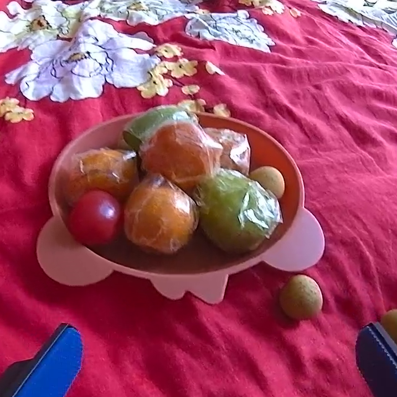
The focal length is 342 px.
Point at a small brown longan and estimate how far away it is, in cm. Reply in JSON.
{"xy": [267, 179], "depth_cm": 20.8}
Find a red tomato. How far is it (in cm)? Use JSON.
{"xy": [95, 217], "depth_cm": 16.6}
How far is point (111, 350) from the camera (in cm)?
15.3
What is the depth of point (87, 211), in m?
0.166
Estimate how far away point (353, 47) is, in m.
0.407
